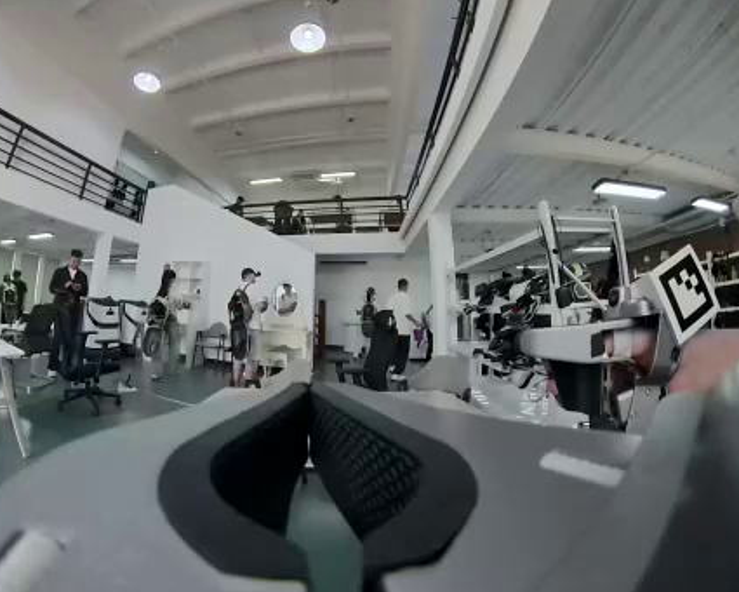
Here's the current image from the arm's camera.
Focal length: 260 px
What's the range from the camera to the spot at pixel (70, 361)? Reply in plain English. The camera is separated from the spot at pixel (70, 361) by 142.1 centimeters.
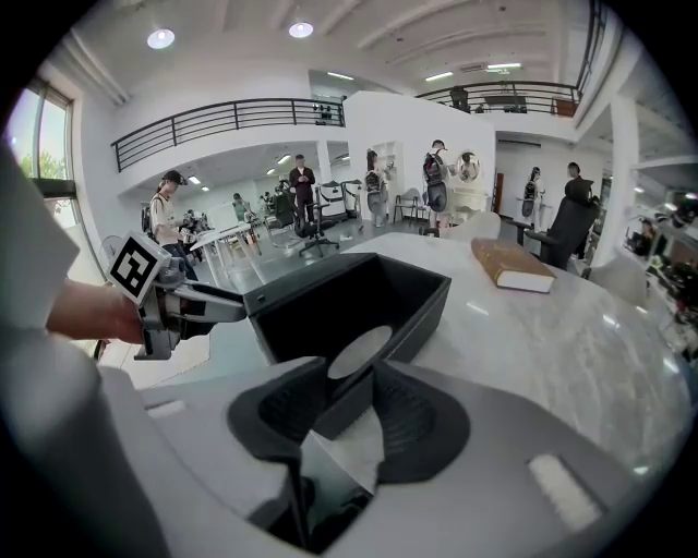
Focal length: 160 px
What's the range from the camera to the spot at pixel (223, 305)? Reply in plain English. The camera is separated from the spot at pixel (223, 305) by 18.8 centimeters.
